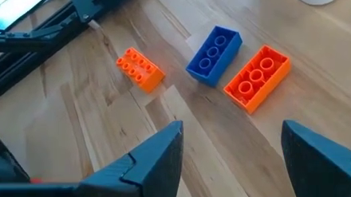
Q1. Within 5 cm, is the end effector aimed at the smaller orange block @ (140, 69)?
A1. No

Q2. How far must the jaws travel forward to reach the level of the smaller orange block @ (140, 69)? I need it in centimetres.
A2. 20.9 cm

Q3. How far ahead along the tool axis is the blue block @ (214, 56) from the TCP? I need it in centimetres.
A3. 18.2 cm

Q4. sideways offset the blue block @ (214, 56) vs gripper
I need it in centimetres.
A4. Left: 0.8 cm

